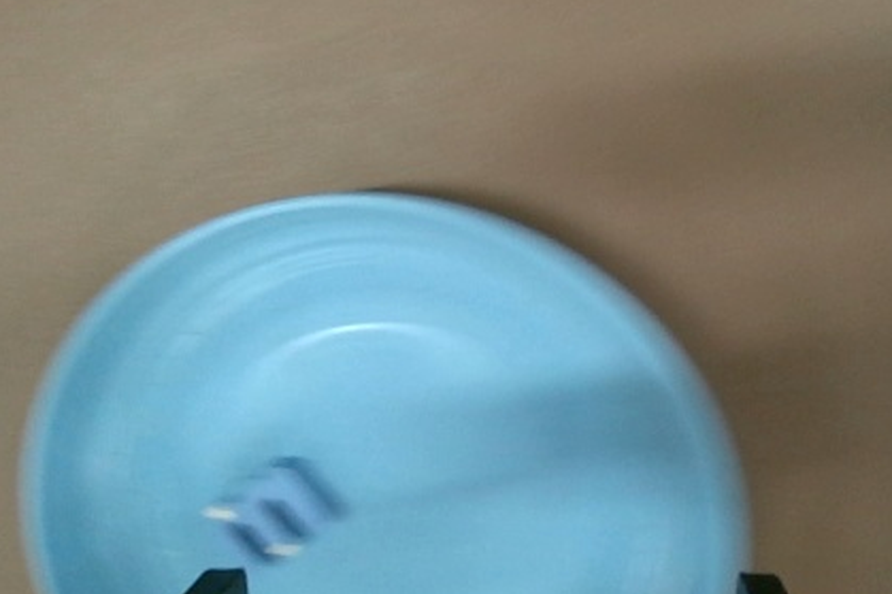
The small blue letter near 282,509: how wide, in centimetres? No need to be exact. 3 centimetres
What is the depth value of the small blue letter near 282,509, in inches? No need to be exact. 10 inches
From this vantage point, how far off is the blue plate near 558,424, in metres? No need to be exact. 0.24 metres
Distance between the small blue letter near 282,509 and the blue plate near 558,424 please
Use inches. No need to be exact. 3 inches
